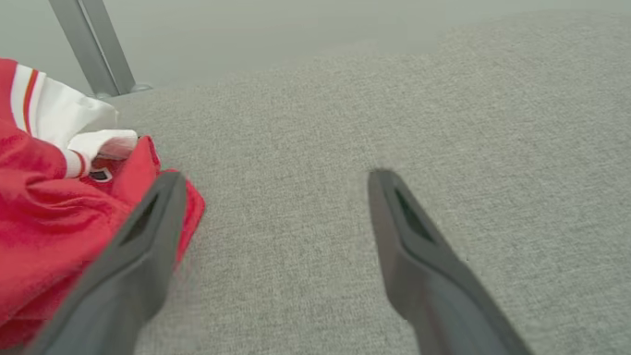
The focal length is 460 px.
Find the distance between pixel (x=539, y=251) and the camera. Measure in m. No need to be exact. 0.21 meters
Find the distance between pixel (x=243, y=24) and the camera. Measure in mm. 696 millimeters
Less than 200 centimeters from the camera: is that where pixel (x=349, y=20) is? yep
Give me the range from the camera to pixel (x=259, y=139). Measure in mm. 305 millimeters
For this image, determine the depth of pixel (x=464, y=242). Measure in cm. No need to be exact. 22 centimeters
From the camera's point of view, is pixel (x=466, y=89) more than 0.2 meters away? yep
